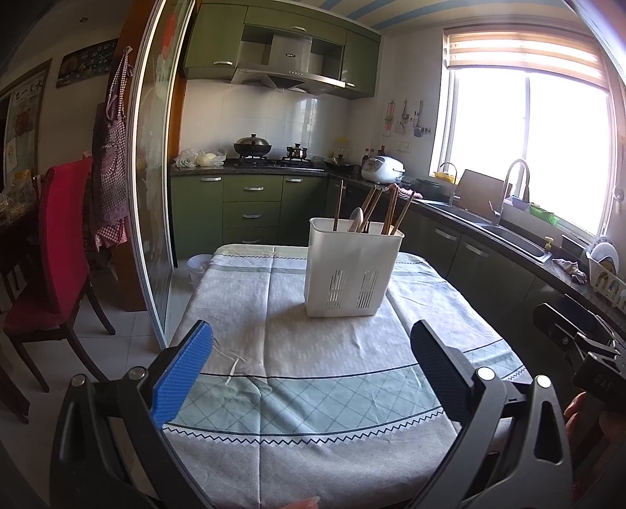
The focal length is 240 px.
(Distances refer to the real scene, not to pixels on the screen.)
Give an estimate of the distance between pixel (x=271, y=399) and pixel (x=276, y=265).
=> The distance of pixel (x=271, y=399) from pixel (x=276, y=265) is about 34.4 centimetres.
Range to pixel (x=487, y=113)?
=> The distance between the lens and pixel (x=487, y=113) is 114.7 centimetres.
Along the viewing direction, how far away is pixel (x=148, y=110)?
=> Looking through the camera, pixel (x=148, y=110) is about 75.3 centimetres away.
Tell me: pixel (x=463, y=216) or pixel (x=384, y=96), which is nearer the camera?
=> Weighing pixel (x=463, y=216) against pixel (x=384, y=96) for camera distance, the nearer is pixel (x=463, y=216).
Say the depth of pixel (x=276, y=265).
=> The estimated depth of pixel (x=276, y=265) from the camera is 55.6 centimetres.
